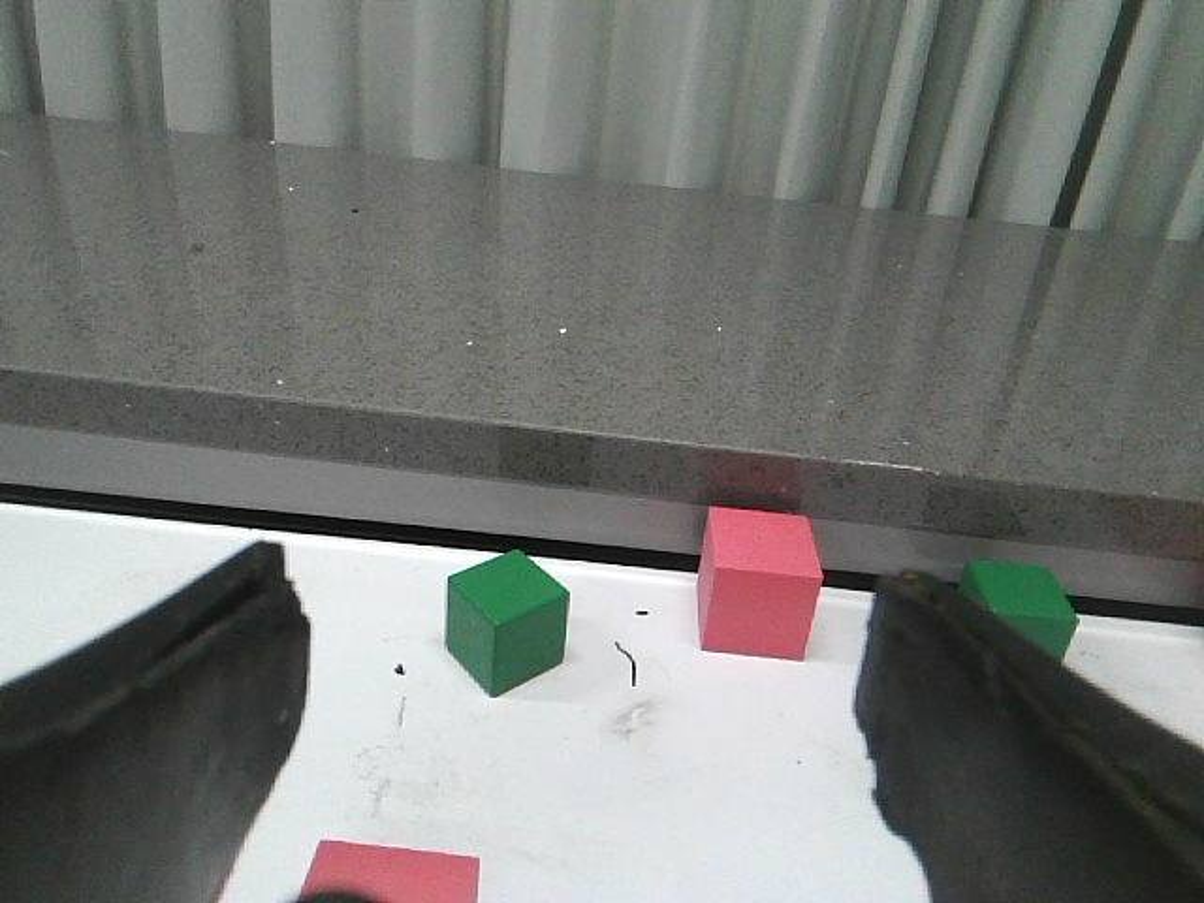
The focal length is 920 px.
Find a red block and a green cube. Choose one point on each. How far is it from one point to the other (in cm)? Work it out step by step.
Red block: at (759, 572), depth ≈ 50.6 cm
Green cube: at (508, 610), depth ≈ 47.6 cm
Difference in the image plane ≈ 13.5 cm
Depth difference = 50.6 - 47.6 = 3.0 cm
Straight-line distance = sqrt(difference in the image plane^2 + depth difference^2) = sqrt(13.5^2 + 3.0^2) = 13.8 cm
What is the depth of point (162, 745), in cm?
8.0
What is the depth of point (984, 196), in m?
1.160
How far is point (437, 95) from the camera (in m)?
1.102
